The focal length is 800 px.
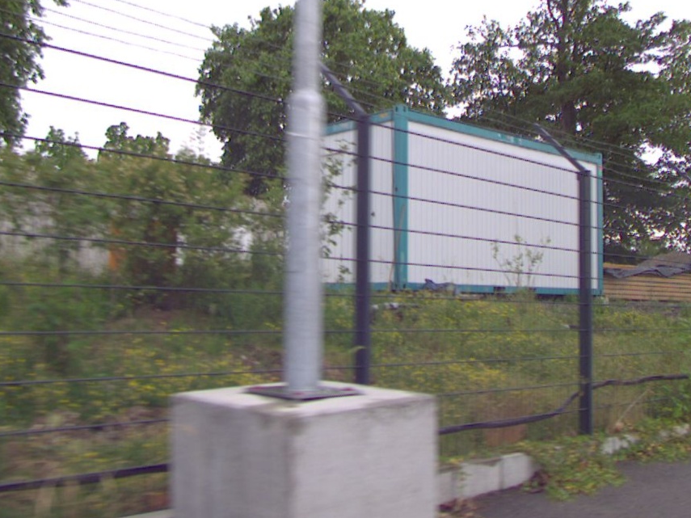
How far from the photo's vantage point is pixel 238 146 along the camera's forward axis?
56.7 m

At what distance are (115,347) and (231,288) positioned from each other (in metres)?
2.64

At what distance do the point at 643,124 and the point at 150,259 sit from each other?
4878 cm

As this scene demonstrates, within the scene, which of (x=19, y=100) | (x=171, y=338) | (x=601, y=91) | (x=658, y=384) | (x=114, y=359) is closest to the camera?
(x=114, y=359)

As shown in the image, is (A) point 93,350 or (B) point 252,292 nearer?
(A) point 93,350

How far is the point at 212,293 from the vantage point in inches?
334

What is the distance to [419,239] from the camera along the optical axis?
12713 mm

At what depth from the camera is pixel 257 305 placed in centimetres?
824

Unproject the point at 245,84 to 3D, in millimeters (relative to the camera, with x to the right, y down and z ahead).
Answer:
(-510, -845, 4029)

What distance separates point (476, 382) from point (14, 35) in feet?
15.4

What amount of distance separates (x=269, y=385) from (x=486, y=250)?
7.36 meters

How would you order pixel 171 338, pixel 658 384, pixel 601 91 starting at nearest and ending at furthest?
pixel 171 338 < pixel 658 384 < pixel 601 91

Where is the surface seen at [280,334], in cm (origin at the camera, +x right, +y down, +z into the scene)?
(-66, 73, 793)

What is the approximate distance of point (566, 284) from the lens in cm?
1551

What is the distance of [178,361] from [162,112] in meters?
3.08

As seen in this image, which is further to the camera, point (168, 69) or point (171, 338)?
point (171, 338)

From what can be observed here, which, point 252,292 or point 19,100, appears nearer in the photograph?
point 252,292

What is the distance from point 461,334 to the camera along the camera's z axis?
30.4 feet

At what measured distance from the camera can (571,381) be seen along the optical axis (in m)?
7.00

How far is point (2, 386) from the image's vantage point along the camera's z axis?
5.10m

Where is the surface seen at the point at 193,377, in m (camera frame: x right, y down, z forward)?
(-1.12, 0.84, 5.84)

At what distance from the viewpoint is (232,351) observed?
760 centimetres

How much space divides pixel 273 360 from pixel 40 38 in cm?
467
